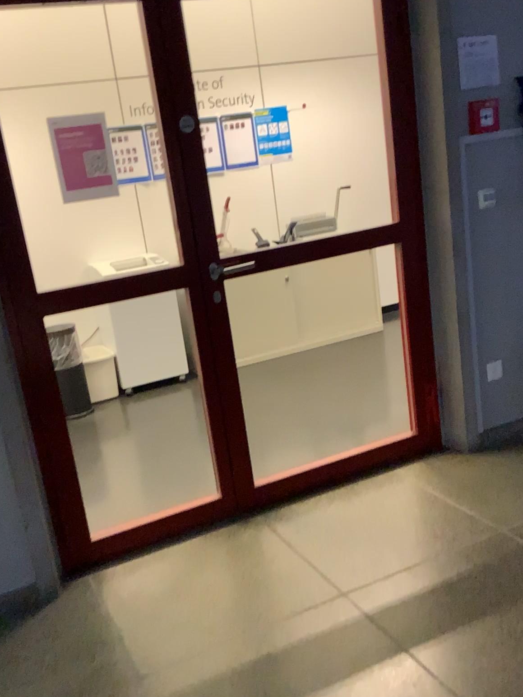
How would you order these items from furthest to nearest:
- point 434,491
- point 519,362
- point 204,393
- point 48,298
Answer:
point 519,362, point 434,491, point 204,393, point 48,298

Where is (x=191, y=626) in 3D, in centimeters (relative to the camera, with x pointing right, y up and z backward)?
(-23, -92, -236)

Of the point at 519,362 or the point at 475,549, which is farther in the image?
the point at 519,362

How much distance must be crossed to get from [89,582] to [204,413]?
778 mm

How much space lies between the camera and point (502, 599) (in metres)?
2.29

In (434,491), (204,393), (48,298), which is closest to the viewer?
(48,298)

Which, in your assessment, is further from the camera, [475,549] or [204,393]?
[204,393]

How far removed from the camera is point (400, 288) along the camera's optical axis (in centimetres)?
328

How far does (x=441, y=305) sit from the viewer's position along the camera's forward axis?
3228 millimetres

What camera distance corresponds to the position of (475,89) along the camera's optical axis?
308 cm

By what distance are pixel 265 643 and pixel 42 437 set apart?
1.08 metres

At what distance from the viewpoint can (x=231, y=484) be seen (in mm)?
2993

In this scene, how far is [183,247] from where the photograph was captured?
2790 millimetres

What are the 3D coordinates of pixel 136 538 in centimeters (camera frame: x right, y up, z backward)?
(-50, -77, -288)

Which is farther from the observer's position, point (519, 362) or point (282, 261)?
point (519, 362)

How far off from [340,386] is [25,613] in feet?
8.55

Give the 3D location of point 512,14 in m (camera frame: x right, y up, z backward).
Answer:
(1.08, 1.44, -3.11)

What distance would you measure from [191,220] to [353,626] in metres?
1.56

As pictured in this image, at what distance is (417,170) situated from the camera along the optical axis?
3116 millimetres

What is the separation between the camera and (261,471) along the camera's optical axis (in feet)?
11.1

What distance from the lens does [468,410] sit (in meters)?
3.39

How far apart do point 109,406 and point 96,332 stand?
52cm

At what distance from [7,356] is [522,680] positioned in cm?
187
